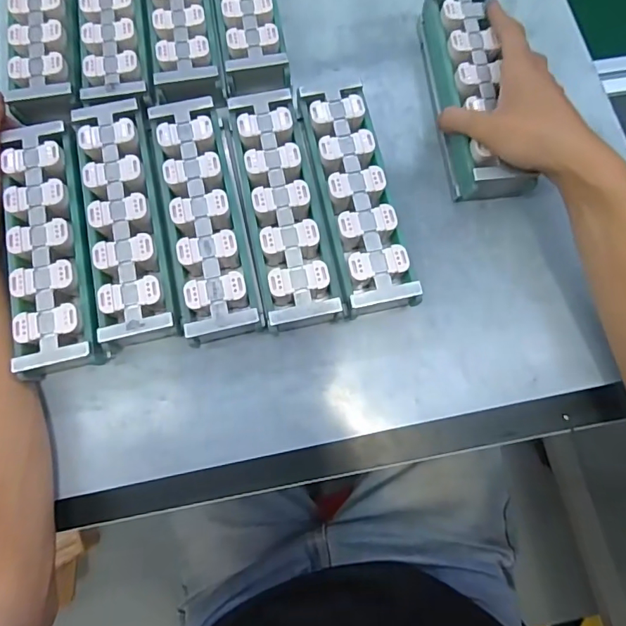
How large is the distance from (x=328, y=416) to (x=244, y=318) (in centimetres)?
10.4

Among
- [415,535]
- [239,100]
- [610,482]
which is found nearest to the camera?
[239,100]

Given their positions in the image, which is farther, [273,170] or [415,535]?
[415,535]

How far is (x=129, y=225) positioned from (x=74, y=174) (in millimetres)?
68

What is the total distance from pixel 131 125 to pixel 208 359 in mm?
196

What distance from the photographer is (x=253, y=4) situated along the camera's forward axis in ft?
1.21

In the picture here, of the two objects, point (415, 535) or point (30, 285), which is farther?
point (415, 535)

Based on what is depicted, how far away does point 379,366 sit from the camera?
370mm

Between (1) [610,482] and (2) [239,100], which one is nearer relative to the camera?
(2) [239,100]

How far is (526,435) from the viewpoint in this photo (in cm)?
39.4

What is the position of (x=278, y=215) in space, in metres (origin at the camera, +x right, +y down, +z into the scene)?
(-0.027, -0.075, 0.342)

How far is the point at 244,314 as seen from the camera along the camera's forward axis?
1.081 ft

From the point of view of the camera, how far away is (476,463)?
539 millimetres

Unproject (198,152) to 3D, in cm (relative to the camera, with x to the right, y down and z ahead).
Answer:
(-9.1, -12.7, 34.9)

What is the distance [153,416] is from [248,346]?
0.09 m

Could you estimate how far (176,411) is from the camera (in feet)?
1.19

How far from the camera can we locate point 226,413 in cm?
36.2

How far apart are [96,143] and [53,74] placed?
7.9cm

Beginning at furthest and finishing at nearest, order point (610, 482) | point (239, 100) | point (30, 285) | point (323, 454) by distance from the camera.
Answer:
point (610, 482) > point (323, 454) > point (239, 100) > point (30, 285)

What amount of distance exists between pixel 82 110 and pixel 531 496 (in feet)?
3.85

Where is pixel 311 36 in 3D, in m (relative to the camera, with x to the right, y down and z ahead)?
(-0.002, -0.266, 0.413)

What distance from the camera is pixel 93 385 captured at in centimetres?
36.0

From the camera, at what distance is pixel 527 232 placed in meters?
0.40
